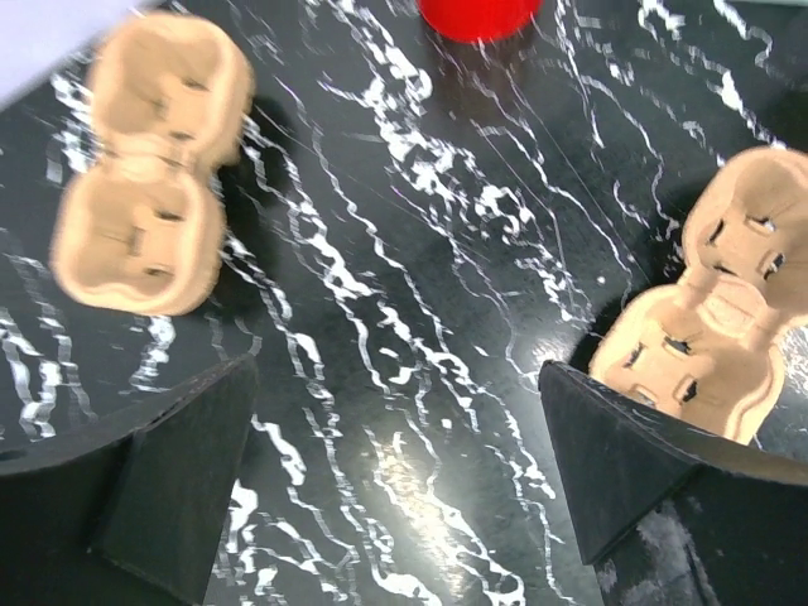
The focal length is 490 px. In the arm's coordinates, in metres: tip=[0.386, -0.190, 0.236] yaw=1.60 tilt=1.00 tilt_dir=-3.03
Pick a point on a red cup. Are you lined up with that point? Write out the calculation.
Red cup: pixel (461, 19)
Going straight down, the gripper lands at: (437, 372)
Gap right in the image ≈ 0.019 m
Gap up in the image ≈ 0.267 m
Image right, in the arm's axes = (cos(yaw), sin(yaw)) = (cos(1.60), sin(1.60)) = (-0.029, 1.000)
Image up, in the arm's axes = (-sin(yaw), cos(yaw)) = (-1.000, -0.029)
Move = gap right · image right + gap up · image up = 0.019 · (-0.029, 1.000) + 0.267 · (-1.000, -0.029) = (-0.268, 0.011) m
Target = tip + move = (0.386, -0.190) + (-0.268, 0.011) = (0.118, -0.179) m
Distance to move = √((-0.268)² + 0.011²) = 0.268 m
Lined up (within 0.02 m)? 0.268 ≥ 0.02, so no
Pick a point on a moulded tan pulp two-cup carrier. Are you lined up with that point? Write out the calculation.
Moulded tan pulp two-cup carrier: pixel (139, 234)
Going straight down, the gripper lands at: (437, 372)
Gap right in the image ≈ -0.229 m
Gap up in the image ≈ 0.103 m
Image right, in the arm's axes = (cos(yaw), sin(yaw)) = (cos(1.60), sin(1.60)) = (-0.029, 1.000)
Image up, in the arm's axes = (-sin(yaw), cos(yaw)) = (-1.000, -0.029)
Move = gap right · image right + gap up · image up = -0.229 · (-0.029, 1.000) + 0.103 · (-1.000, -0.029) = (-0.096, -0.232) m
Target = tip + move = (0.386, -0.190) + (-0.096, -0.232) = (0.290, -0.422) m
Distance to move = √((-0.096)² + (-0.232)²) = 0.251 m
Lined up (within 0.02 m)? 0.251 ≥ 0.02, so no
